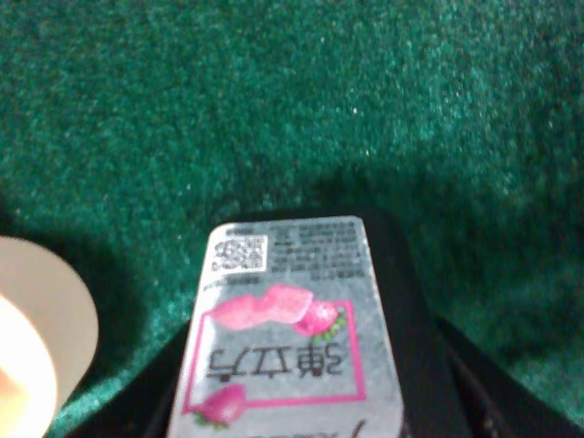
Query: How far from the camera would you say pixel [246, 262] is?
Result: About 10.6cm.
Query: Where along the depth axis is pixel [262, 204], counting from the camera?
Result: About 17.2cm.
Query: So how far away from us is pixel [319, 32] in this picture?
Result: About 15.8cm.
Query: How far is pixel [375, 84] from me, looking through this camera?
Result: About 16.1cm.
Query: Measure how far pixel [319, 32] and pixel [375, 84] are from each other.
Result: About 2.2cm.
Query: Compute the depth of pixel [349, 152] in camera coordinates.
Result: About 16.6cm.
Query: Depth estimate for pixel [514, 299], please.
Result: About 17.9cm.
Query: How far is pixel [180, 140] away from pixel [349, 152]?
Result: About 5.1cm.
